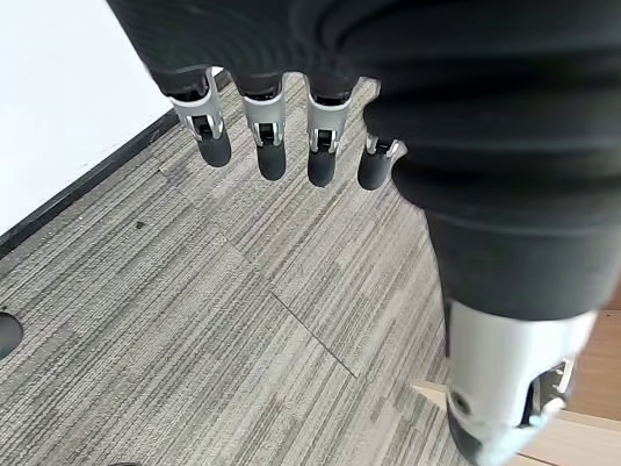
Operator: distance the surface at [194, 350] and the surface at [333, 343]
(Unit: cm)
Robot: 30.6
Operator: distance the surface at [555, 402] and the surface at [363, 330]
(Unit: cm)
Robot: 79.2
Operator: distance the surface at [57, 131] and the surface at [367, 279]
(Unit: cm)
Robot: 65.8
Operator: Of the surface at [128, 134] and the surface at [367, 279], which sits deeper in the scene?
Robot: surface at [367, 279]
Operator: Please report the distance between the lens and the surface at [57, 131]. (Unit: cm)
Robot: 44.4
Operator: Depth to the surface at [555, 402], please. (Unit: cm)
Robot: 6.9
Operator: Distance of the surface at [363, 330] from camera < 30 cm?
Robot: No.
